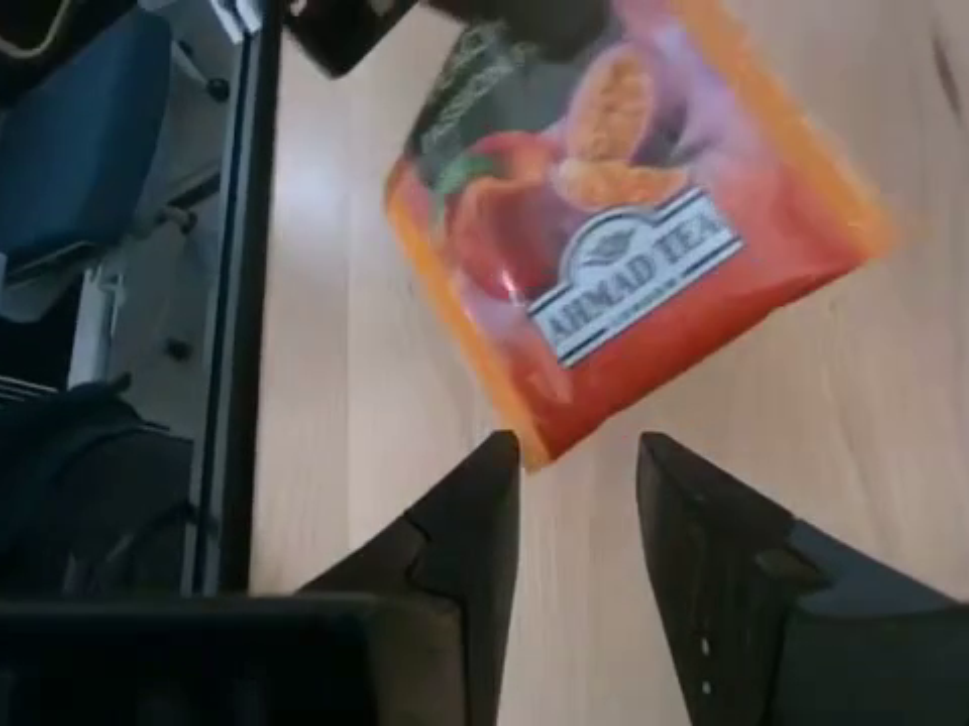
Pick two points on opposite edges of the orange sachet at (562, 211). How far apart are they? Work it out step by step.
Physical size ≈ 6.4 cm
Opposite edges: (431, 295), (771, 78)
Size in the image = √((771 − 431)² + (295 − 78)²) = 403 px
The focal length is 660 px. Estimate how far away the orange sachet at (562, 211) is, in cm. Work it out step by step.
Distance = focal length × physical size ÷ size in the image = 660 × 6.4 ÷ 403 = 10.5 cm
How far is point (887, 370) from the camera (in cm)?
14.0
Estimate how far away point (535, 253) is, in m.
0.11
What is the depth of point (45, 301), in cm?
118.3
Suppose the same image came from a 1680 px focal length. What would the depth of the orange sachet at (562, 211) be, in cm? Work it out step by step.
Distance = focal length × physical size ÷ size in the image = 1680 × 6.4 ÷ 403 = 26.7 cm
